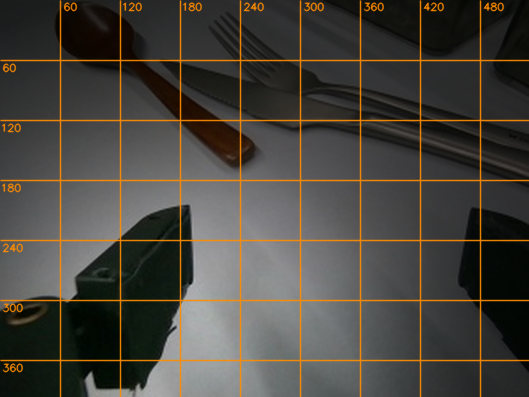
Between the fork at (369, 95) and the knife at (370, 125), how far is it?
Around 0.023 m.

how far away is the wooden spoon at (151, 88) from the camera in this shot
Around 0.197 m.

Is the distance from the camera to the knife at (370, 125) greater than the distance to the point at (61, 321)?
Yes.

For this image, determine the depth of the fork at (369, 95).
Around 0.173 m.

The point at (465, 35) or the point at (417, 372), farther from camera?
The point at (465, 35).

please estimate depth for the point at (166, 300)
Around 0.077 m.

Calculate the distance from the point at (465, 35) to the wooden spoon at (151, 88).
Around 0.174 m.

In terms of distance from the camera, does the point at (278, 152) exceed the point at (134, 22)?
No.

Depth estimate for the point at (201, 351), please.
Around 0.116 m.

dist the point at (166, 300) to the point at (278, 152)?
Around 0.100 m.

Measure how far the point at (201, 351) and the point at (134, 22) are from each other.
Around 0.235 m.

